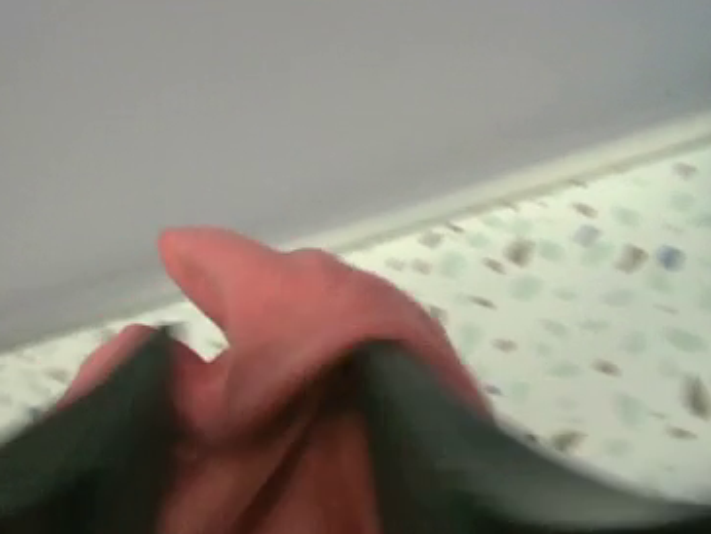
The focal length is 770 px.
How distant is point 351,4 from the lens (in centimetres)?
43.9

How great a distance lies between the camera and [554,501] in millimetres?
70

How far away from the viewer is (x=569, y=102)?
0.54m

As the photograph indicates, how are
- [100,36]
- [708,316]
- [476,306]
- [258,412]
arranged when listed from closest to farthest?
[258,412] → [100,36] → [708,316] → [476,306]

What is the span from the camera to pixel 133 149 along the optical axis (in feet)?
1.75

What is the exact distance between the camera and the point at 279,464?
0.14 metres

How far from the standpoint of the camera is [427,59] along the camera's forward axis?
48.7 cm

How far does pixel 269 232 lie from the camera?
65.1 centimetres

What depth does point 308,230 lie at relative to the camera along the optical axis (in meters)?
0.64

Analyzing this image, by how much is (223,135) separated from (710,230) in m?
0.33

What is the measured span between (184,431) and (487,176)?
1.607 ft

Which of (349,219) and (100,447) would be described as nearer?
(100,447)

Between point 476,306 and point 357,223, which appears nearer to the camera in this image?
point 476,306

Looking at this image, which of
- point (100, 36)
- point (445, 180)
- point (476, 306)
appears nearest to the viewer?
point (100, 36)

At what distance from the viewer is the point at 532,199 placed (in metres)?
0.57

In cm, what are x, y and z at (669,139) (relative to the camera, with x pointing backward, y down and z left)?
(-54.9, -8.8, -21.4)

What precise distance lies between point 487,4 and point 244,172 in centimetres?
21.6

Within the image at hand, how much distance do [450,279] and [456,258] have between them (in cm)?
1.8

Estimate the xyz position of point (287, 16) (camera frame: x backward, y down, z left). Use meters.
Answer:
(-0.442, -0.146, 0.040)

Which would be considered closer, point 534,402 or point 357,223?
point 534,402

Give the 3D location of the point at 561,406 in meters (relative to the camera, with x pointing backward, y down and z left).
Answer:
(-0.501, 0.088, -0.129)

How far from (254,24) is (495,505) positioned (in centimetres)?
41.8

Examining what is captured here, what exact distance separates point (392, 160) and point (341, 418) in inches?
17.70
